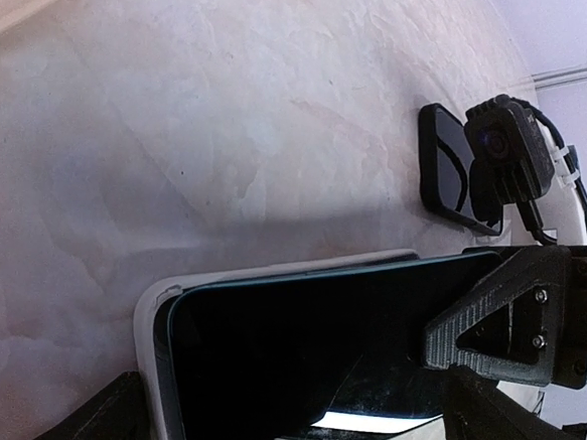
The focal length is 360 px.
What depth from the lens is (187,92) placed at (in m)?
0.12

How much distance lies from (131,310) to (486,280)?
135mm

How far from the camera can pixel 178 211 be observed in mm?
111

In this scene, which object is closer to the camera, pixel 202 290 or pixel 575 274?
pixel 202 290

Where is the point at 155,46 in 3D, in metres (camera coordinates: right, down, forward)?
(-0.048, -0.060, 0.107)

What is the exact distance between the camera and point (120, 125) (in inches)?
3.89

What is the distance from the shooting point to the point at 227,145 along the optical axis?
125 millimetres

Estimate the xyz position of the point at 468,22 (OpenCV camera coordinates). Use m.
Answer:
(0.210, -0.235, 0.344)

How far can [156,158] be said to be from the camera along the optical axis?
10.7 centimetres

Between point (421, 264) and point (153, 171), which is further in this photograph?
point (421, 264)

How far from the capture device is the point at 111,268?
9.5 centimetres

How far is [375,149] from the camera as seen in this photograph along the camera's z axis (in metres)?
0.18

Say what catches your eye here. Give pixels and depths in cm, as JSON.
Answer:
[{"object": "grey-white phone case", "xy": [153, 327], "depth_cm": 9.6}, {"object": "dark-screened phone", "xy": [299, 348], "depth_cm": 10.7}]

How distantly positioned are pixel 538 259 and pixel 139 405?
0.16 m

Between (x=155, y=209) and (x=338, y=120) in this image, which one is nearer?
(x=155, y=209)

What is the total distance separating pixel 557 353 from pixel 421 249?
0.10m

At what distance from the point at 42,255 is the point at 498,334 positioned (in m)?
0.18

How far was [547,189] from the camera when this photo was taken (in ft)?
0.46
